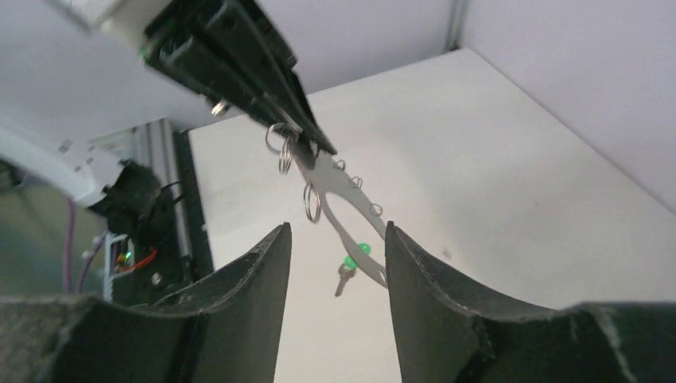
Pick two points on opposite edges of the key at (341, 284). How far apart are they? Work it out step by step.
True size ~ 4.4 cm
Opposite edges: (338, 296), (348, 267)
Size in the image = sqrt((348 - 338)**2 + (296 - 267)**2) = 31 px
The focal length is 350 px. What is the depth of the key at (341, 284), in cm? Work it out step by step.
Distance from the camera = focal length * true size / size in the image = 350 * 4.4 / 31 = 49.7 cm
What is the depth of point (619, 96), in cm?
56.6
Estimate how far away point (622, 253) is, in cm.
51.0
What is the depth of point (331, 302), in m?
0.492
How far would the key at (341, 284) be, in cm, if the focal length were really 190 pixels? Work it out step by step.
Distance from the camera = focal length * true size / size in the image = 190 * 4.4 / 31 = 27.0 cm
